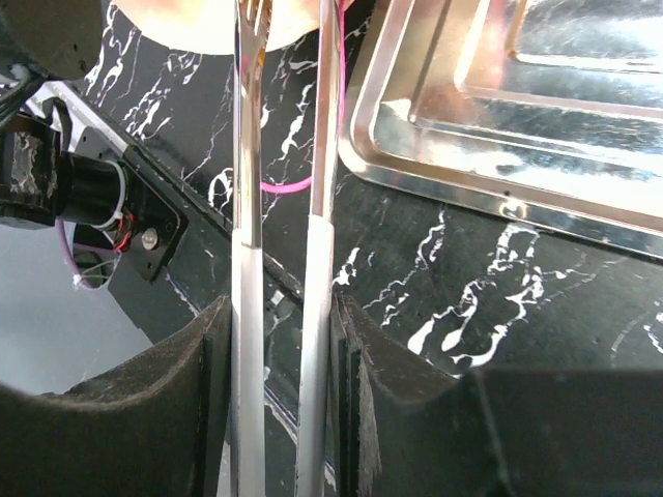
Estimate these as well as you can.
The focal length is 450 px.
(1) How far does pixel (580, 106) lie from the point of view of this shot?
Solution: About 23.4 centimeters.
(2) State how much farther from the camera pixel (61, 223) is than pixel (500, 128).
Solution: My estimate is 19.8 centimeters.
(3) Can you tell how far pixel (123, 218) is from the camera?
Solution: 40.5 centimeters from the camera.
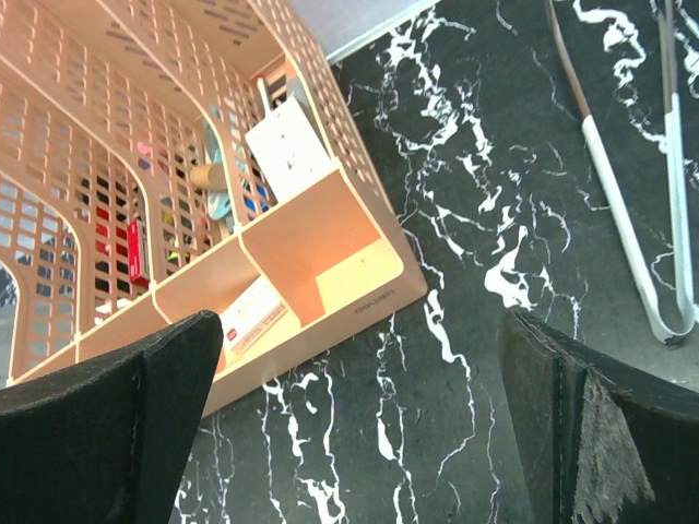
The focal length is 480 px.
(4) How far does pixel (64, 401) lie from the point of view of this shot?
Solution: About 8.0 centimeters.
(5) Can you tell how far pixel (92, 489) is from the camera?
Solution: 8.5 centimeters from the camera.
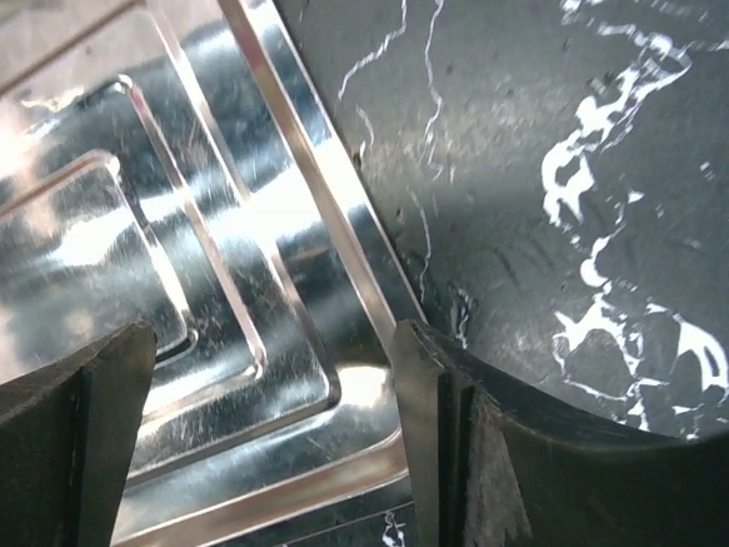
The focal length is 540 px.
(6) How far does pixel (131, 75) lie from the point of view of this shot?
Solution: About 20.4 centimeters.
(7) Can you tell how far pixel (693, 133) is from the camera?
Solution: 18.7 centimeters from the camera.
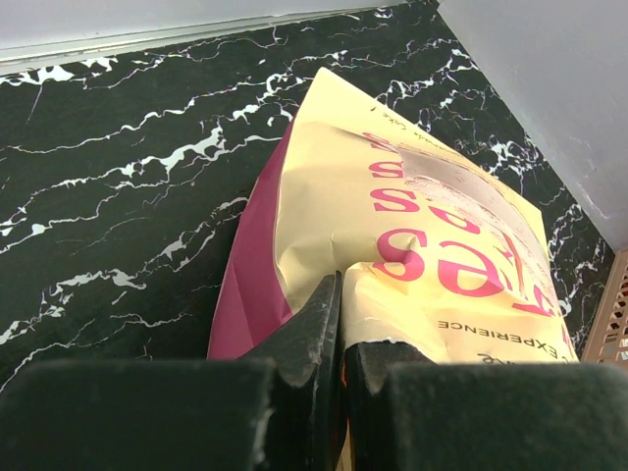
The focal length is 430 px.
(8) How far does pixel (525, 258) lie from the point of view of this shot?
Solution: About 17.4 centimeters.
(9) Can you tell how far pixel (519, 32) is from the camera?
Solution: 57.1 centimeters from the camera.
